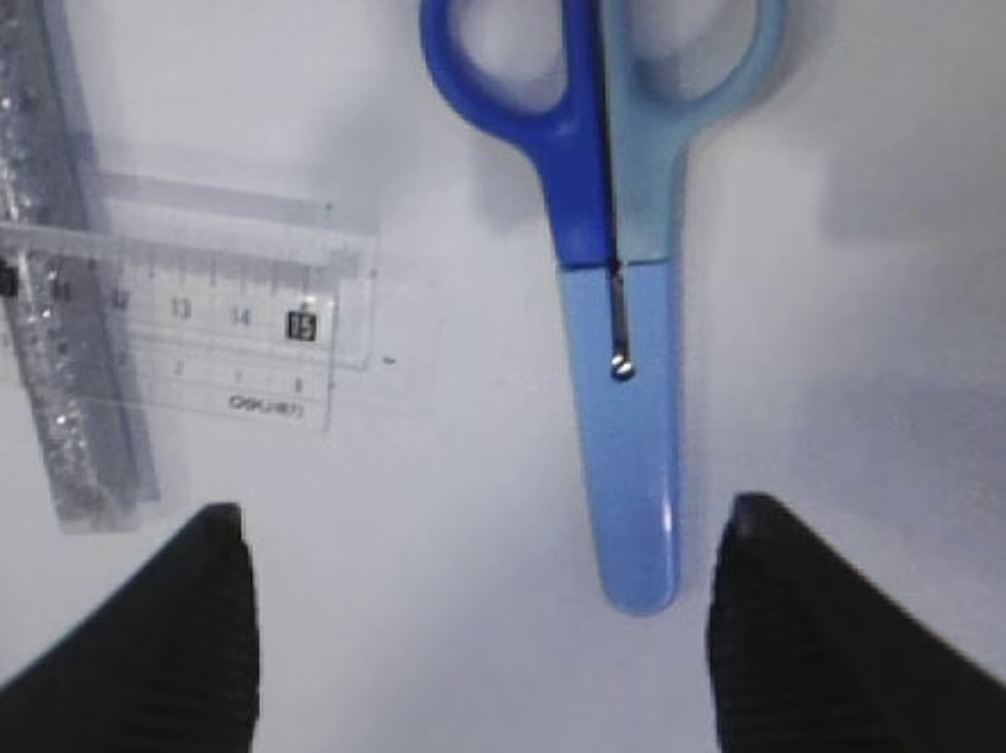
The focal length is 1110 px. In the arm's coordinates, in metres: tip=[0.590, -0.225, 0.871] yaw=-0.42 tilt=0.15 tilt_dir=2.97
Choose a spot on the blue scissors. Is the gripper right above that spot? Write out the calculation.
Blue scissors: pixel (613, 228)
Spot straight below the gripper: (532, 256)
Offset right in the image ≈ 0.013 m
Offset up in the image ≈ 0.008 m
Image right, in the arm's axes = (cos(yaw), sin(yaw)) = (cos(-0.42), sin(-0.42)) = (0.913, -0.408)
Image up, in the arm's axes = (-sin(yaw), cos(yaw)) = (0.408, 0.913)
Move = offset right × image right + offset up × image up = 0.013 × (0.913, -0.408) + 0.008 × (0.408, 0.913) = (0.015, 0.002) m
New position = tip + move = (0.590, -0.225) + (0.015, 0.002) = (0.605, -0.223) m
Length of the move = √(0.015² + 0.002²) = 0.015 m
Lined up (within 0.02 m)? 0.015 < 0.02, so yes
